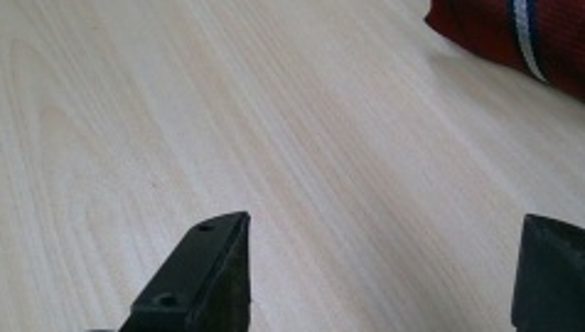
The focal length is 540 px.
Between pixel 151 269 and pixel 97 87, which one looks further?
pixel 97 87

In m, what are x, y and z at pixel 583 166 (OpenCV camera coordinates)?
(0.085, 0.000, 0.151)

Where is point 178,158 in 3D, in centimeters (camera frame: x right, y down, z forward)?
(-4.0, -0.2, 19.5)

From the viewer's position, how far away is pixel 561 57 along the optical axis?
0.147 metres

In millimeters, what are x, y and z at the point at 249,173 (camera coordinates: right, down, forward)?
(-14, 3, 184)

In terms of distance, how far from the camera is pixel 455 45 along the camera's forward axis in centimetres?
17.9

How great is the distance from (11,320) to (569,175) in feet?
0.623

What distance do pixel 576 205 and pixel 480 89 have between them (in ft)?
0.155

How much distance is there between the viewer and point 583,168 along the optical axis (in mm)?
150

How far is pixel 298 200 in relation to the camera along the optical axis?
6.85 inches

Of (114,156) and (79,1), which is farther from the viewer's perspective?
(79,1)

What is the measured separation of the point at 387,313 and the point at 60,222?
124mm

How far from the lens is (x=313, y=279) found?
0.162m

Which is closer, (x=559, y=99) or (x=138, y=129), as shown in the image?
(x=559, y=99)

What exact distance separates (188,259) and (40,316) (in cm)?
12.9

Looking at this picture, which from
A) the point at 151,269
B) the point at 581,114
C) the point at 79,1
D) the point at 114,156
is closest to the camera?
the point at 581,114

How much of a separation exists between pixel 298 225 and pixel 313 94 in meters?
0.047

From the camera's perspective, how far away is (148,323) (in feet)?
0.229

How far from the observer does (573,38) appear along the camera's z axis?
144mm

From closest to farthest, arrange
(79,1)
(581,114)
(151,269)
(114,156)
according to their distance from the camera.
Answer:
(581,114) < (151,269) < (114,156) < (79,1)

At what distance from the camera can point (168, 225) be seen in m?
0.185

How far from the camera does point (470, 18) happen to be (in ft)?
0.520

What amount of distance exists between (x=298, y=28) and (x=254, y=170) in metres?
0.057
